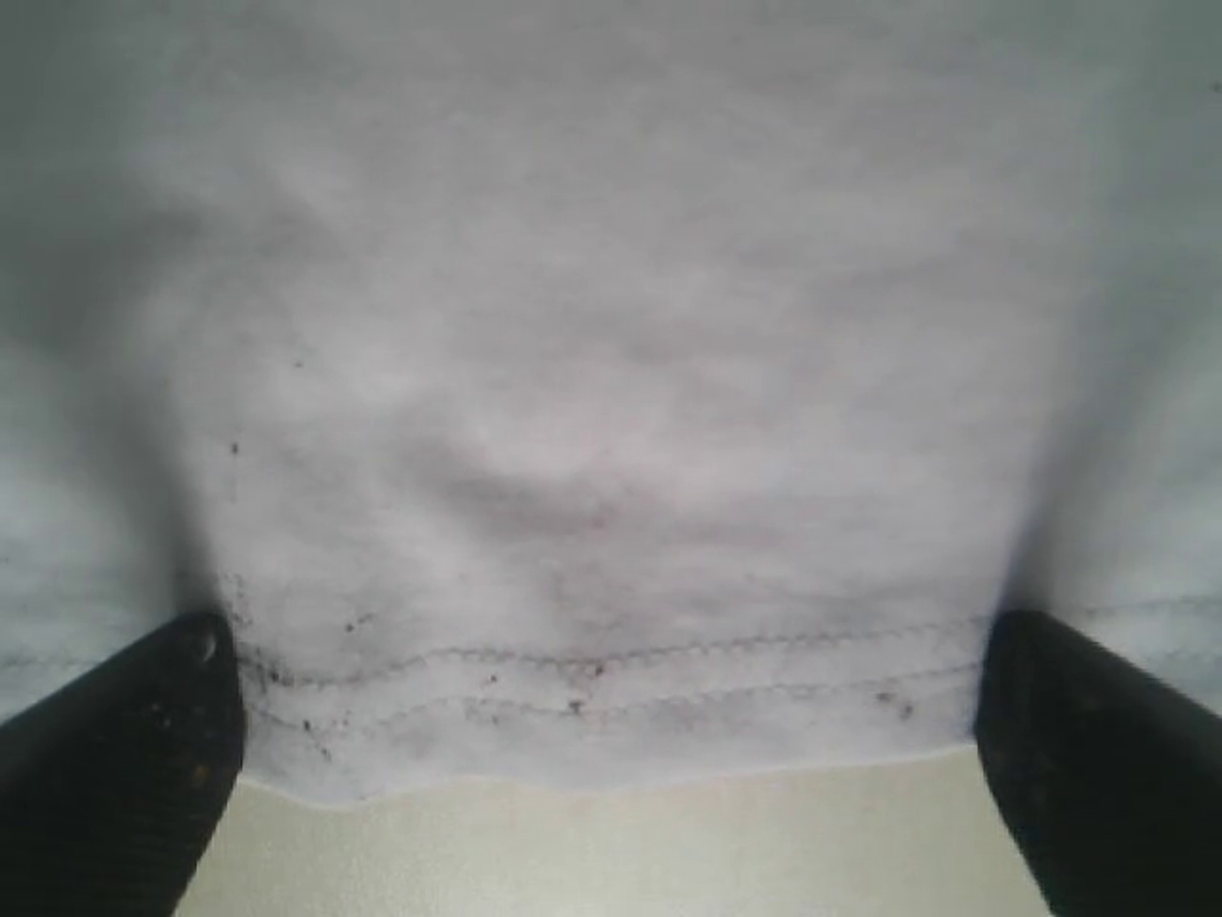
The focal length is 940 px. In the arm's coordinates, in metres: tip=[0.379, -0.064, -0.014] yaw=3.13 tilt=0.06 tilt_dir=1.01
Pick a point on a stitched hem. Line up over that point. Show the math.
Stitched hem: pixel (611, 698)
Spot straight below the gripper: (620, 674)
Offset right in the image ~ -0.001 m
Offset up in the image ~ -0.004 m
Image right, in the arm's axes = (cos(yaw), sin(yaw)) = (cos(3.13), sin(3.13)) = (-1.000, 0.012)
Image up, in the arm's axes = (-sin(yaw), cos(yaw)) = (-0.012, -1.000)
Move = offset right * image right + offset up * image up = -0.001 * (-1.000, 0.012) + (-0.004) * (-0.012, -1.000) = (0.001, 0.004) m
Target = tip + move = (0.379, -0.064) + (0.001, 0.004) = (0.380, -0.060) m
Length of the move = sqrt(0.001**2 + 0.004**2) = 0.004 m
Lined up before moving (within 0.02 m)? 0.004 < 0.02, so yes
